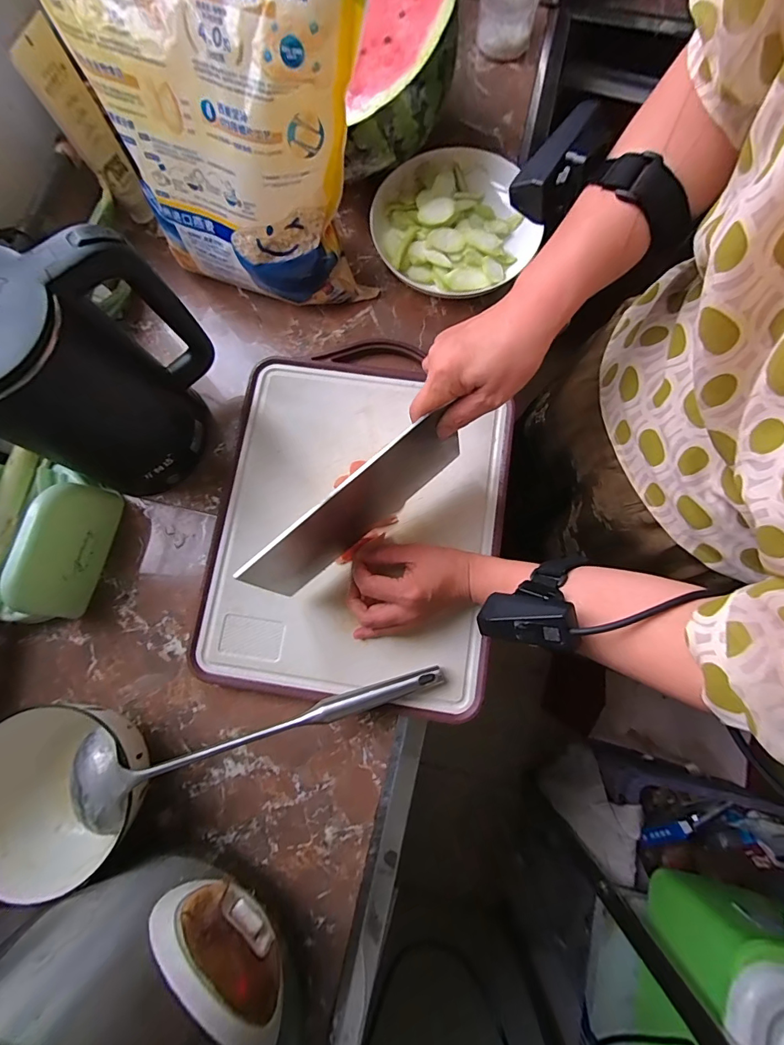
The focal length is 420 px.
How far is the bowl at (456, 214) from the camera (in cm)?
50.9
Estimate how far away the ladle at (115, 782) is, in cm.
37.8
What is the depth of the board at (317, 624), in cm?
45.1
